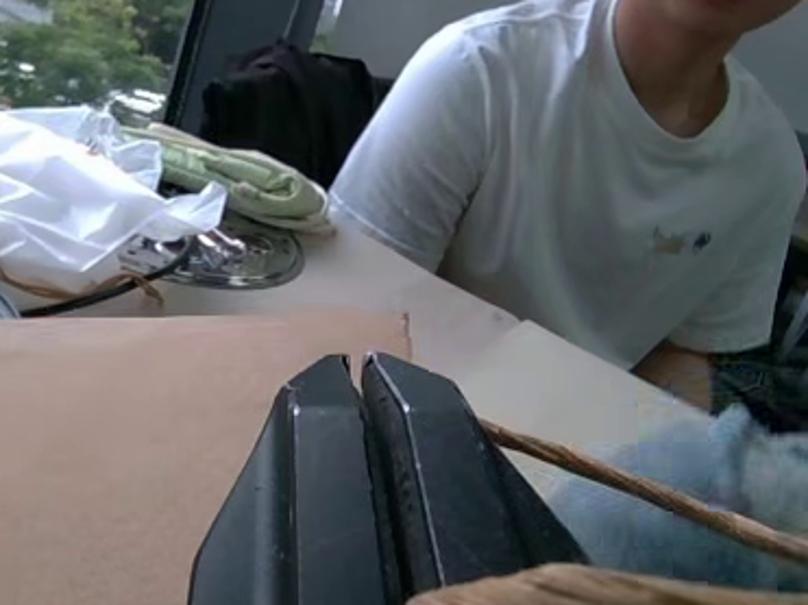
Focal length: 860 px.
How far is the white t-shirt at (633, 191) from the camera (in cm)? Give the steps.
Real size ≈ 42.0 cm
Opposite edges: (410, 64), (779, 275)
Apparent size = √((779 − 410)² + (275 − 64)²) = 425 px
Depth = focal length × real size ÷ apparent size = 860 × 42.0 ÷ 425 = 85.0 cm
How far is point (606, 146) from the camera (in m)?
0.769
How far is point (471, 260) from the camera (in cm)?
82.1
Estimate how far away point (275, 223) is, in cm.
67.5
